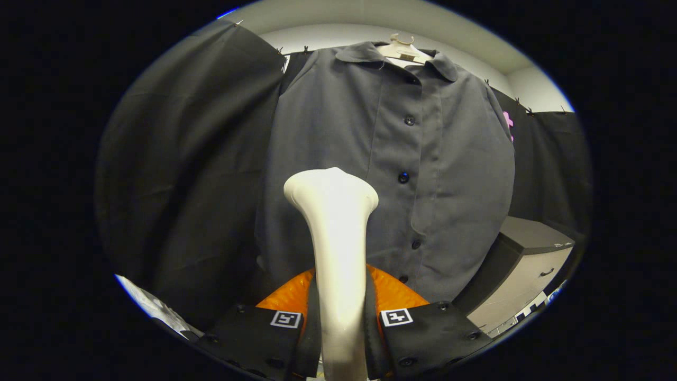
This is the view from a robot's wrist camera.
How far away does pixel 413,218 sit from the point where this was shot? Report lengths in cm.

about 23.3cm

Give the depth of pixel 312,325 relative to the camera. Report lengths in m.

about 0.061m

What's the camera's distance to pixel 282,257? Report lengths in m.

about 0.259m

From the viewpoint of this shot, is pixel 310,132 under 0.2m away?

nope

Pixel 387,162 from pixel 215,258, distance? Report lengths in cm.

about 82.7cm

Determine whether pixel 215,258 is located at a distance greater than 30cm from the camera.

yep

